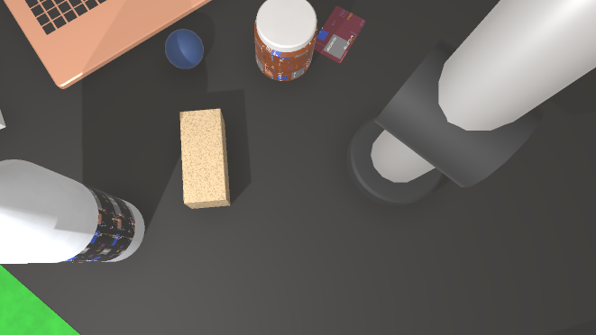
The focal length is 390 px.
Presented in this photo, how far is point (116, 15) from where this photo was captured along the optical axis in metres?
0.59

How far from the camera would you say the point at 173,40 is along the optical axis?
545 millimetres

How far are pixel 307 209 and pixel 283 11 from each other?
271 mm

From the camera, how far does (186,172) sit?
1.637 feet

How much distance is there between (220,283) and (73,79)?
377 mm

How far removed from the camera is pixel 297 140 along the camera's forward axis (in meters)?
0.58

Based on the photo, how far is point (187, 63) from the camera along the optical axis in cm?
55.9

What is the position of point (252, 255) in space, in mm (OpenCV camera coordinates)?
(-66, 124, 538)

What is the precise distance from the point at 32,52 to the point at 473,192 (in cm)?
70.3

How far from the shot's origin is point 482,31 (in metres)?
0.30

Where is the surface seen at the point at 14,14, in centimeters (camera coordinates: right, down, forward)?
(-44.6, -24.0, 58.1)

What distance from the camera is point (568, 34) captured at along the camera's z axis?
0.25 meters

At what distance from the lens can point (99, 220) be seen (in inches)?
15.20

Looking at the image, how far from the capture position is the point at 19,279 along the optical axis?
50.4 centimetres

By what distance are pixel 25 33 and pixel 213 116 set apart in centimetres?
34.3

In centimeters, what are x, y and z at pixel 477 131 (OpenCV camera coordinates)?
(15.2, -3.0, 35.1)

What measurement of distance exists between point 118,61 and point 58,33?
0.335 ft
